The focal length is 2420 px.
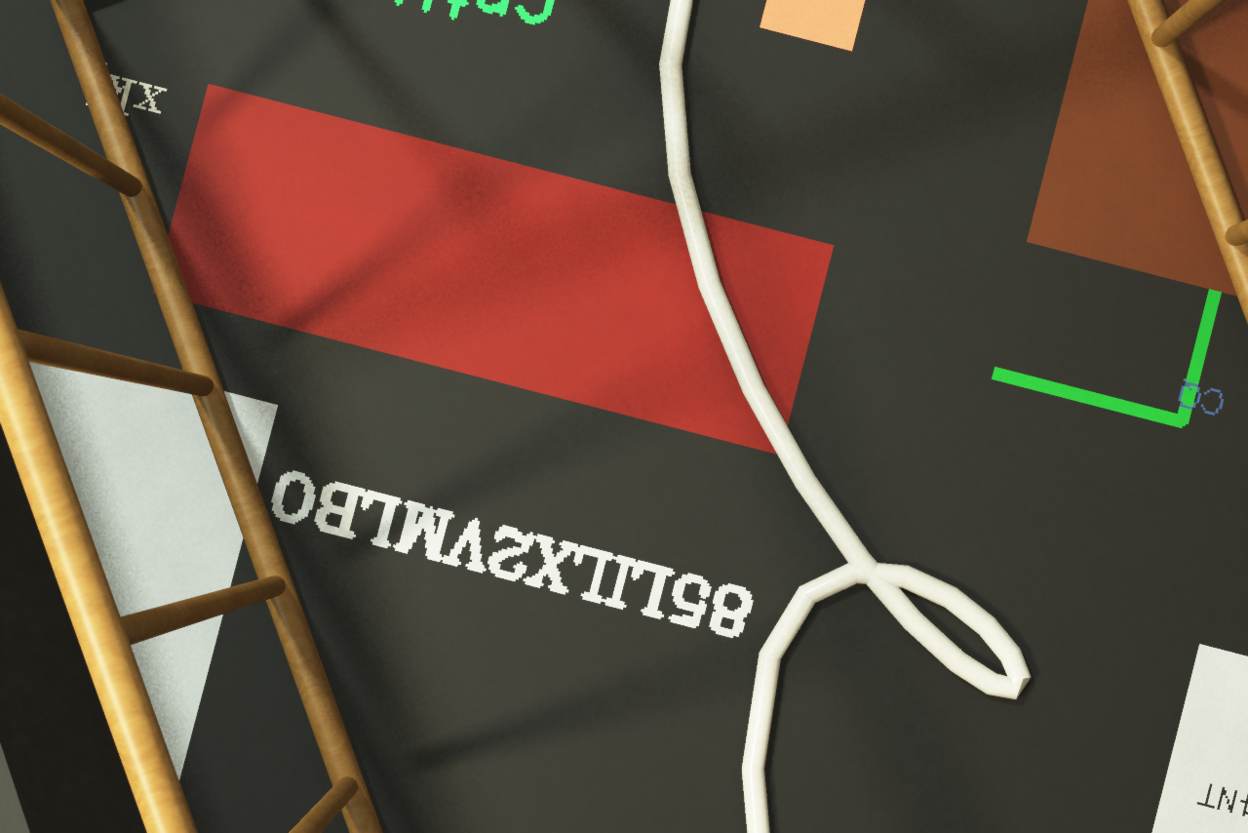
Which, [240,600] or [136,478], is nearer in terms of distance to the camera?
[240,600]

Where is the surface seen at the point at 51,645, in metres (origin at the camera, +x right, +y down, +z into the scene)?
(-0.119, 0.048, 0.503)

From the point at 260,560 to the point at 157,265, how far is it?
72mm

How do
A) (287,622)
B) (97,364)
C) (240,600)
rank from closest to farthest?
(97,364)
(240,600)
(287,622)

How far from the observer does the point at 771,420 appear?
0.562 metres

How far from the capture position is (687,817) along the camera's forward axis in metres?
0.565

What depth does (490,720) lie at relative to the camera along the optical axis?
565 mm

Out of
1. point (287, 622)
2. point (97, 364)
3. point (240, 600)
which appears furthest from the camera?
point (287, 622)

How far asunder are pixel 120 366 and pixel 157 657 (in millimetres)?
128

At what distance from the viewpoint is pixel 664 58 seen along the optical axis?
22.23 inches

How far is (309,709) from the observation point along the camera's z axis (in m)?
0.558

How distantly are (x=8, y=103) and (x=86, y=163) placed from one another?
67 millimetres

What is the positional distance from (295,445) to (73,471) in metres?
0.052

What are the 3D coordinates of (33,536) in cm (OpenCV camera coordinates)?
(-12.7, 2.6, 51.9)

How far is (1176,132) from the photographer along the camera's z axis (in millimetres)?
565

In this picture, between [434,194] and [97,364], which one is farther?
[434,194]

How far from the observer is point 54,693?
1.617ft

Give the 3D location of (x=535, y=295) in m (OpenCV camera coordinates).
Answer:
(-0.021, -0.029, 0.568)

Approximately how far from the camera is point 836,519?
1.841 feet

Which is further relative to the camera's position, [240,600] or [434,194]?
[434,194]

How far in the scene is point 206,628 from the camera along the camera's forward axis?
56.6 cm

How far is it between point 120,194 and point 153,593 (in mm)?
93

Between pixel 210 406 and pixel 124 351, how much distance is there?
27mm
